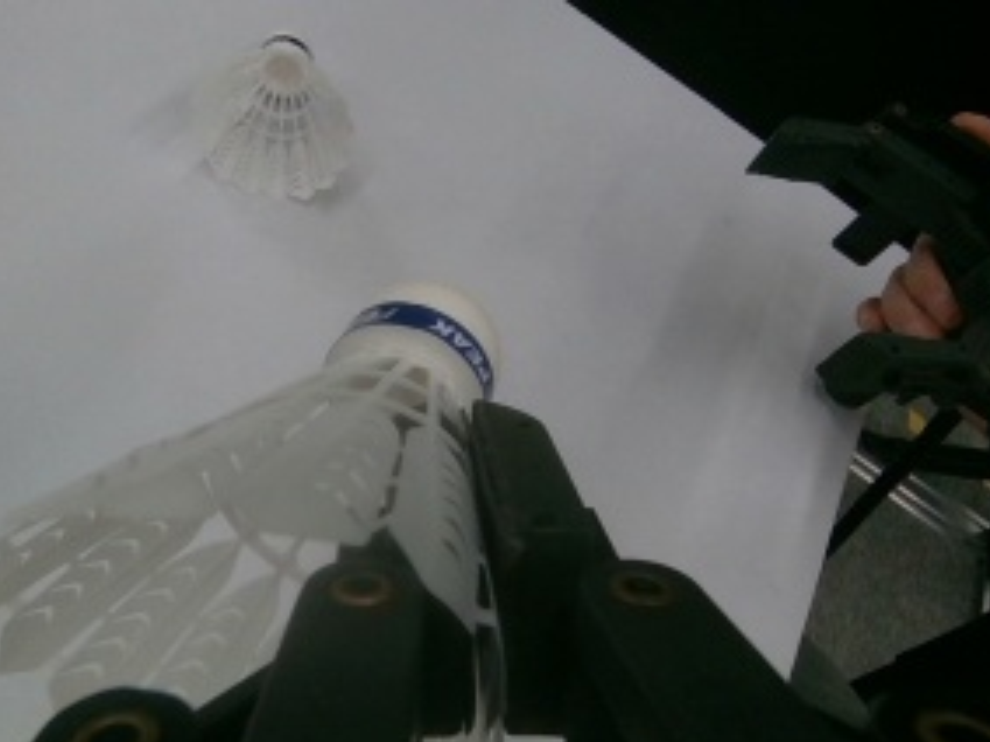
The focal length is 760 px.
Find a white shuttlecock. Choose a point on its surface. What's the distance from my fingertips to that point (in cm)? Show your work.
Where the fingertips would meet: pixel (450, 470), depth ≈ 11.4 cm
White shuttlecock: pixel (267, 106), depth ≈ 34.0 cm
Ahead = object depth - fingertip depth = 34.0 - 11.4 = 22.6 cm
Right of the fingertips ≈ -6.2 cm
Down from the fingertips ≈ -14.8 cm
Straight-line distance = √(ahead² + right² + down²) = √(22.6² + (-6.2)² + (-14.8)²) = 27.7 cm
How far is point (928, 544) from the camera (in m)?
1.343
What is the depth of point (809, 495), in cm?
34.8
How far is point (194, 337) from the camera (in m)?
0.283
